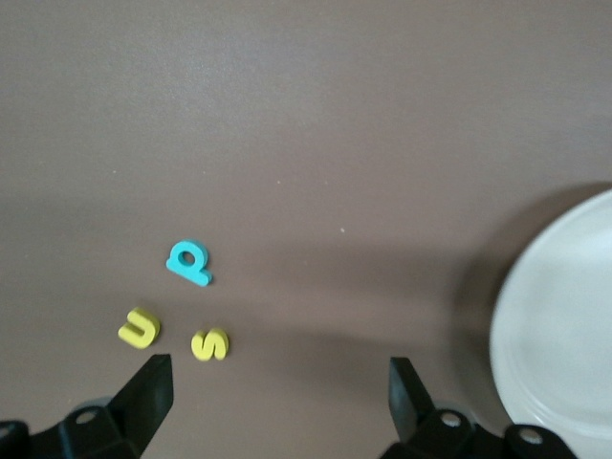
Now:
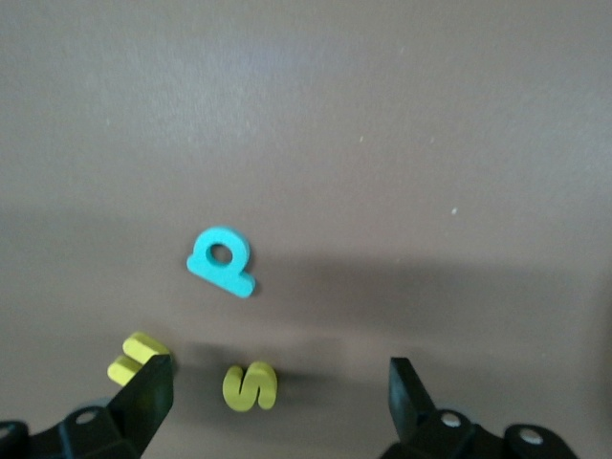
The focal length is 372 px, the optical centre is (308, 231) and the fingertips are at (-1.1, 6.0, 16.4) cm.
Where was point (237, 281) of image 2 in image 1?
[198, 275]
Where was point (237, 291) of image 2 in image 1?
[198, 282]
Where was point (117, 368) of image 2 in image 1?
[124, 330]
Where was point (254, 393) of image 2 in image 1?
[212, 348]
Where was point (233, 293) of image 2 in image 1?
[196, 283]
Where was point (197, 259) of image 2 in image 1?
[172, 261]
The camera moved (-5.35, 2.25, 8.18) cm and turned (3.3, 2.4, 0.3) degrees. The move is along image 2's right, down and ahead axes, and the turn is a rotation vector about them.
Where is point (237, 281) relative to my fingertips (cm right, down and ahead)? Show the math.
In image 1: (198, 275)
Lens distortion: small
Without the rotation = (198, 275) rotated by (-3.3, -2.4, -0.3) degrees = (180, 298)
Parallax in x = 180 - 237 = -57 px
Pixels from centre = 180 - 308 = -128 px
Depth = (focal length * move right - pixels from centre * move ahead) / parallax = (372 * (-5.35) - (-128) * 8.18) / (-57) = (-1990.2 - (-1047.04)) / (-57) = -943.16 / (-57) = 16.5 cm
Right of the camera = (x - centre x) * depth / focal length = (237 - 308) * 16.5 / 372 = -3.1 cm
Down from the camera = (y - centre y) * depth / focal length = (281 - 231) * 16.5 / 372 = 2.2 cm
Offset = (right, down, depth) - fingertips = (-3.1, 2.2, 16.5) - (-1.1, 6.0, 16.4) = (-2.0, -3.8, 0.1) cm
Would the fingertips close on that exact spot? no
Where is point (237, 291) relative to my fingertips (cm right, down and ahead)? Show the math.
In image 1: (198, 282)
Lens distortion: small
Without the rotation = (198, 282) rotated by (-3.3, -2.4, -0.3) degrees = (180, 306)
Parallax in x = 180 - 237 = -57 px
Pixels from centre = 180 - 308 = -128 px
Depth = (focal length * move right - pixels from centre * move ahead) / parallax = (372 * (-5.35) - (-128) * 8.18) / (-57) = (-1990.2 - (-1047.04)) / (-57) = -943.16 / (-57) = 16.5 cm
Right of the camera = (x - centre x) * depth / focal length = (237 - 308) * 16.5 / 372 = -3.1 cm
Down from the camera = (y - centre y) * depth / focal length = (291 - 231) * 16.5 / 372 = 2.7 cm
Offset = (right, down, depth) - fingertips = (-3.1, 2.7, 16.5) - (-1.1, 6.0, 16.4) = (-2.0, -3.3, 0.1) cm
Would the fingertips close on that exact spot? no
